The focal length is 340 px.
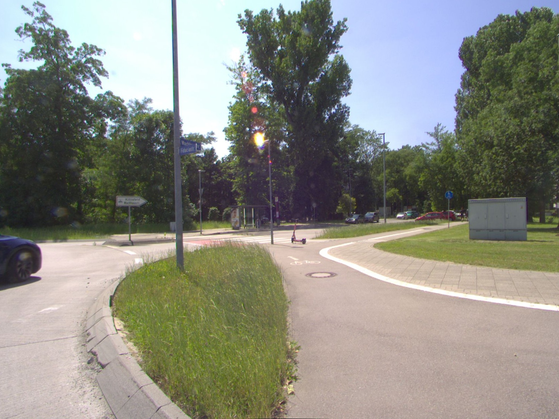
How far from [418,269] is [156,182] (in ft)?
102

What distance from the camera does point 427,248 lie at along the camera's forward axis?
1221 centimetres

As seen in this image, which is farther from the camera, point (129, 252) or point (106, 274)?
point (129, 252)

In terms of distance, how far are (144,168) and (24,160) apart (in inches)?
453

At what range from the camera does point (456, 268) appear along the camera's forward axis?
8.03 metres

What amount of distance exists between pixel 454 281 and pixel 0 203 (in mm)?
38187

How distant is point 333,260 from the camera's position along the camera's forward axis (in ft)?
34.1

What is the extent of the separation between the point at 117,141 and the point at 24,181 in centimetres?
972

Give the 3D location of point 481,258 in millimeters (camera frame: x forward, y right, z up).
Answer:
(9153, 5445, -1285)

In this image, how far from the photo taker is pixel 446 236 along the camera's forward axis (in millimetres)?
17860

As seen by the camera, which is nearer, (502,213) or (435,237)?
(502,213)

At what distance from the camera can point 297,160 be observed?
51.4 meters

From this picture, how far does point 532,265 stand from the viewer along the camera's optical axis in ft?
26.1

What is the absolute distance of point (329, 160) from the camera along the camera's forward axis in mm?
57188

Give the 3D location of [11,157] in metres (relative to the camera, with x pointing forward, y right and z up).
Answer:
(32.20, -24.86, 4.57)

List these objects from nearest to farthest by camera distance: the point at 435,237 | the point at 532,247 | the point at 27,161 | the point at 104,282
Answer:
the point at 104,282
the point at 532,247
the point at 435,237
the point at 27,161

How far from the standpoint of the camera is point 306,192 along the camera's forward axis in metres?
51.5

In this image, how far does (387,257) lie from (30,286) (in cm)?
909

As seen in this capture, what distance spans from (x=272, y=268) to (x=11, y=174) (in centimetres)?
3747

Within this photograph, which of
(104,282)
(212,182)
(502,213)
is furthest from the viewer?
(212,182)

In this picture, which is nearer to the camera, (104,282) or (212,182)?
(104,282)

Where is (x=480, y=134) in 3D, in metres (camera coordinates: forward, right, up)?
(23.72, 13.95, 5.01)

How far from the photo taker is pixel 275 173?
42.6 m
